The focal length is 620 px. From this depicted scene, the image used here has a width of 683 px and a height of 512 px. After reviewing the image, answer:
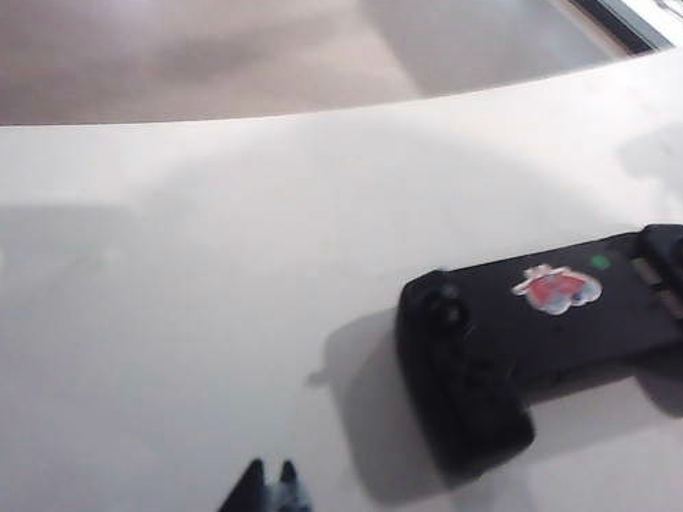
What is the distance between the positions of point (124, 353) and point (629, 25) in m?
2.03

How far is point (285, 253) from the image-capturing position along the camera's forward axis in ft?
1.35

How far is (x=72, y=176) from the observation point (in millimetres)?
433

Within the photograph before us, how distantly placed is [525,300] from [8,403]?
0.948ft

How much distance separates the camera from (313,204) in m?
0.44

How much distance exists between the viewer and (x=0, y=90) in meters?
1.59

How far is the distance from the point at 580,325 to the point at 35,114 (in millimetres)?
1533

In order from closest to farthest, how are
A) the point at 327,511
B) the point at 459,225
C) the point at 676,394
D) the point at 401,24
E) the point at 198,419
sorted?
the point at 327,511 < the point at 198,419 < the point at 676,394 < the point at 459,225 < the point at 401,24

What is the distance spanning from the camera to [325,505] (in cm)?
31.5

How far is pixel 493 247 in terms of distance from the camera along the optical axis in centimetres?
43.3

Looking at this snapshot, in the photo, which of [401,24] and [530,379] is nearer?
[530,379]

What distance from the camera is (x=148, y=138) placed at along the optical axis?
1.525 ft

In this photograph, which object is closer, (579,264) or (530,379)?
(530,379)

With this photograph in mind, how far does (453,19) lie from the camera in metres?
1.99

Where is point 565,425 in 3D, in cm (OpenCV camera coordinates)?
(12.4, 9.4, 35.5)

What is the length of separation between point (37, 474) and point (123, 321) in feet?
0.30

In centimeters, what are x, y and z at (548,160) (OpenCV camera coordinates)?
(16.3, -7.6, 49.4)

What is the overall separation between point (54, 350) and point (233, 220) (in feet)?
0.45

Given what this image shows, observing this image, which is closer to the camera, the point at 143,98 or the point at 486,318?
the point at 486,318

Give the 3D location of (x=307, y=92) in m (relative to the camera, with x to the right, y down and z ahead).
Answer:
(-0.092, -0.447, 1.692)

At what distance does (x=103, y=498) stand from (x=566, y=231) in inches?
13.28

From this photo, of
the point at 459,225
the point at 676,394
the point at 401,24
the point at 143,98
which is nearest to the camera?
the point at 676,394

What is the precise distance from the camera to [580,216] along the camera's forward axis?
1.504ft
